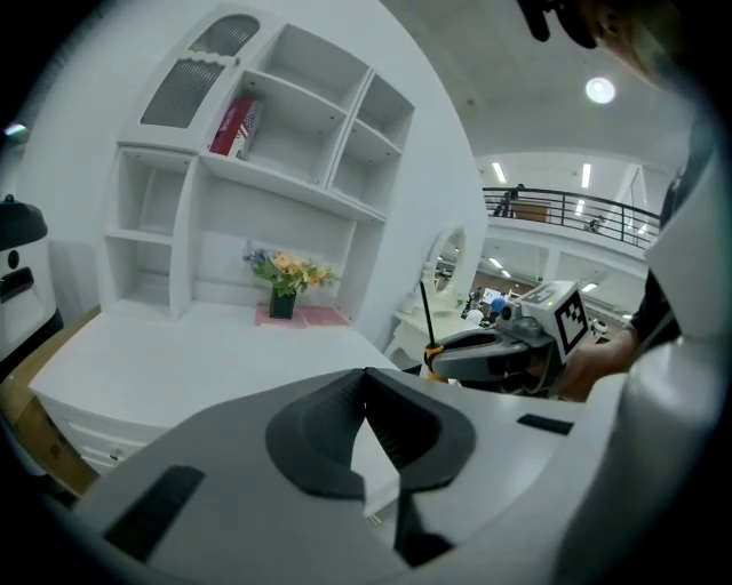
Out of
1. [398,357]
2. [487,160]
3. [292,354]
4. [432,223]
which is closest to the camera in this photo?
[292,354]

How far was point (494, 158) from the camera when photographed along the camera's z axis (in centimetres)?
323.7

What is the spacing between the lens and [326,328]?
2.367 ft

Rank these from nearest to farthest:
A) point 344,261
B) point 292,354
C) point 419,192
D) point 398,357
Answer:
point 292,354 < point 344,261 < point 419,192 < point 398,357

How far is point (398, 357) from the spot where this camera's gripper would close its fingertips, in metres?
1.419

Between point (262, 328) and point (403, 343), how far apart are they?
96.0 centimetres

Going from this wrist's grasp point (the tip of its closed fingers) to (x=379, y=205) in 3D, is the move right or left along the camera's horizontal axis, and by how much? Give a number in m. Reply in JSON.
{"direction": "right", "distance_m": 0.056}

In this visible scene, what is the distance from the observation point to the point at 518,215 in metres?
3.233

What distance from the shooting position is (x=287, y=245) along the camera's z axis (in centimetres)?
73.6

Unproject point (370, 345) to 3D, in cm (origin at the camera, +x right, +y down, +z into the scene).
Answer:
(2.1, 23.4, 68.7)

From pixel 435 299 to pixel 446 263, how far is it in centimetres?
45.6

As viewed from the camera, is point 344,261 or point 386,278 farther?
point 386,278

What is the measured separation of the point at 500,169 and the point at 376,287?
532.6 cm

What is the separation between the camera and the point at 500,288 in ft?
15.722

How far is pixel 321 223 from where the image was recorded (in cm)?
79.4

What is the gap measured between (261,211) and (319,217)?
0.266 metres

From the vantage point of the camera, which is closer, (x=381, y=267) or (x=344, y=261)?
(x=344, y=261)

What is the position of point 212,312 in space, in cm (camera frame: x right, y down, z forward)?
(-57.5, 8.9, 52.1)

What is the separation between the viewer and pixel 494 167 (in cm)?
343.8

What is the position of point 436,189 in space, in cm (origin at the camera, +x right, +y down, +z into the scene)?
(55.2, -77.4, 117.0)

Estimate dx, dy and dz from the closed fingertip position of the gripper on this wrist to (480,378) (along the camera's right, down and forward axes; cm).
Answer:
(10.5, 3.4, 2.8)

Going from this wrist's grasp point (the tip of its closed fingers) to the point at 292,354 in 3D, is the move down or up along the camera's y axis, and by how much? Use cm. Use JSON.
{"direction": "down", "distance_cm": 14.8}

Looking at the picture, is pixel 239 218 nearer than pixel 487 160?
Yes

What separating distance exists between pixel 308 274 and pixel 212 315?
0.402m

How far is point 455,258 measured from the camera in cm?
168.7

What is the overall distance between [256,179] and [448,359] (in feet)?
2.399

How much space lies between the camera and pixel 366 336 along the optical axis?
1.209 metres
